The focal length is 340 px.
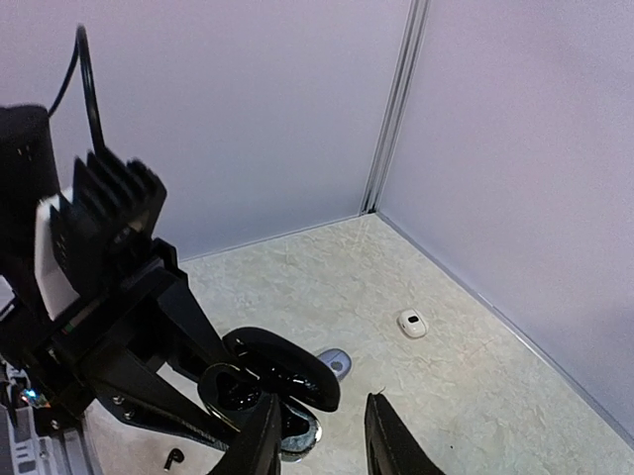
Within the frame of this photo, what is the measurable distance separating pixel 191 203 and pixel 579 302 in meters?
0.74

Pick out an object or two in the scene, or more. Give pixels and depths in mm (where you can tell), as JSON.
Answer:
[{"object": "black earbud", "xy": [173, 458], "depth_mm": 315}, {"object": "small white case", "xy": [413, 324], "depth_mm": 538}, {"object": "grey case", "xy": [335, 364]}]

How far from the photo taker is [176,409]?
0.386 ft

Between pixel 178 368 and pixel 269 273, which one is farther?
pixel 269 273

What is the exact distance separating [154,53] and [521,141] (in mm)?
630

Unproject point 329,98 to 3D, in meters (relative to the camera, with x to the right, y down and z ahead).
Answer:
(0.022, -0.276, 0.639)

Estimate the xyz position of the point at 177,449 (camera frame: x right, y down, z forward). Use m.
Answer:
(-0.168, 0.256, 0.325)

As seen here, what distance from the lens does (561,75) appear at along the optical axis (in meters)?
0.42

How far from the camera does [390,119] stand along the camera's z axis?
29.50 inches

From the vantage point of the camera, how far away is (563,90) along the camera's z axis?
1.403 ft

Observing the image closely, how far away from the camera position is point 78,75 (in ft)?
1.18

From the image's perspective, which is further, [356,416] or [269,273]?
[269,273]

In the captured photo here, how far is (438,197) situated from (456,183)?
2.33 inches

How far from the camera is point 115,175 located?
0.290 ft

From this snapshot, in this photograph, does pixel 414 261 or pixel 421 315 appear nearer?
pixel 421 315

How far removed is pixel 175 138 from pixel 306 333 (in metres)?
0.38

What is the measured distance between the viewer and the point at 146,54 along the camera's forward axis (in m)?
0.40

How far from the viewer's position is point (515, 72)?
0.49 metres
